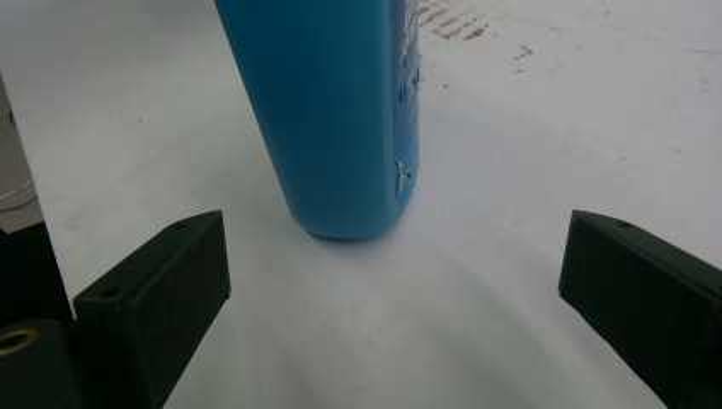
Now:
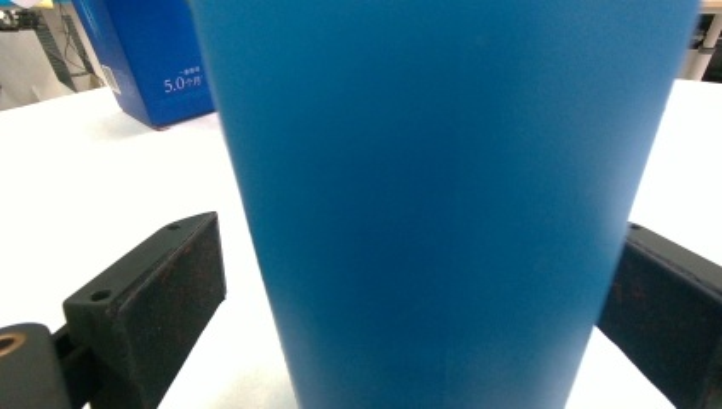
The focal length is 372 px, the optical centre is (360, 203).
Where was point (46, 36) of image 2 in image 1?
out of view
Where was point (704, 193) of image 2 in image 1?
[651, 47]
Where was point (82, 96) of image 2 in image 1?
out of view
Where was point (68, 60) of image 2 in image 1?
out of view
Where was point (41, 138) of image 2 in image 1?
out of view
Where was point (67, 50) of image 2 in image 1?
out of view
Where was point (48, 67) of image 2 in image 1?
out of view
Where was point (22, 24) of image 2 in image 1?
out of view
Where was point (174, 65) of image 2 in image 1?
out of view
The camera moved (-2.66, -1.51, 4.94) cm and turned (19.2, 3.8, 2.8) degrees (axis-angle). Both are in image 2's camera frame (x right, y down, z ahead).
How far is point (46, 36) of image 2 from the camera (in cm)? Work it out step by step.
In image 1: out of view, so can't triangulate
Depth ~ 196.5 cm
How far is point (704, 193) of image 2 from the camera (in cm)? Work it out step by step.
In image 1: (651, 47)
Lens distortion: small
Without the rotation = (651, 47) rotated by (-19.2, -3.8, -2.8) degrees = (588, 172)
Parallax in x = 588 - 704 = -116 px
Pixels from centre = 588 - 360 = 228 px
Depth = (focal length * move right - pixels from centre * move ahead) / parallax = (372 * (-2.66) - 228 * 4.94) / (-116) = (-989.52 - 1126.32) / (-116) = -2115.84 / (-116) = 18.2 cm
